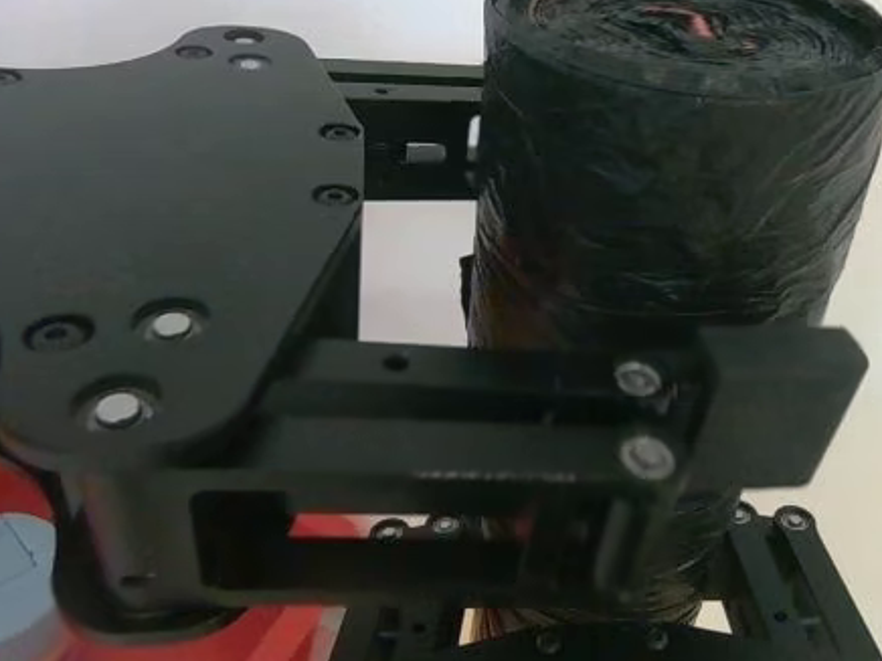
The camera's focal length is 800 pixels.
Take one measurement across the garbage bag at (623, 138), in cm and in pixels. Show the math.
Real size ≈ 5.0 cm
Edge pixels: (483, 131), (879, 151)
Size in the image = √((879 − 483)² + (151 − 131)²) = 397 px
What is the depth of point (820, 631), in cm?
12.5
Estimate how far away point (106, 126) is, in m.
0.092
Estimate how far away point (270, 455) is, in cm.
7.0
